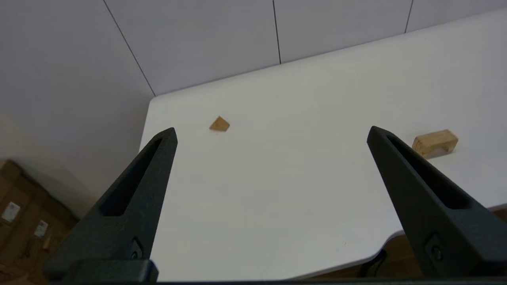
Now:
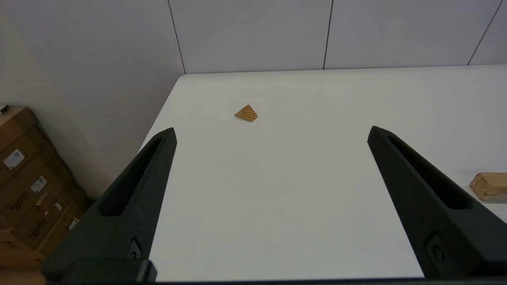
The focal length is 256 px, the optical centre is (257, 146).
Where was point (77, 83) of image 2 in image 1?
[53, 127]
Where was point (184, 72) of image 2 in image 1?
[153, 94]
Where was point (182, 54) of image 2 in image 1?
[147, 79]
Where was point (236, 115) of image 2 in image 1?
[210, 128]
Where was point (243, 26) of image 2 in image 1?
[197, 42]
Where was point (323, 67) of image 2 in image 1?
[280, 61]
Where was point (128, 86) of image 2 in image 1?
[103, 119]
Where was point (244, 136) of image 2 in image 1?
[222, 146]
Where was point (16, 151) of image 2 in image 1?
[11, 203]
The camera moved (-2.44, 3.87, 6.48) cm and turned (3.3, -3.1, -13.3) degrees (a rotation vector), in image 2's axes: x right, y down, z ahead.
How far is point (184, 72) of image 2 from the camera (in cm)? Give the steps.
In image 1: (153, 94)
Lens distortion: small
With the camera's turn undone = (153, 94) rotated by (-3.3, 3.1, 13.3) degrees = (182, 90)
Parallax in y = 90 - 72 = 18 px
Pixels from centre = 90 - 146 = -56 px
Depth = (focal length × move down - pixels from centre × move ahead) / parallax = (256 × 3.87 - (-56) × 6.48) / 18 = (990.72 - (-362.88)) / 18 = 1353.6 / 18 = 75.2 cm
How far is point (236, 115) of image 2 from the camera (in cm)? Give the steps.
In image 1: (210, 128)
Lens distortion: small
With the camera's turn undone = (210, 128) rotated by (-3.3, 3.1, 13.3) degrees = (228, 134)
Parallax in y = 134 - 115 = 19 px
Pixels from centre = 134 - 146 = -12 px
Depth = (focal length × move down - pixels from centre × move ahead) / parallax = (256 × 3.87 - (-12) × 6.48) / 19 = (990.72 - (-77.76)) / 19 = 1068.48 / 19 = 56.2 cm
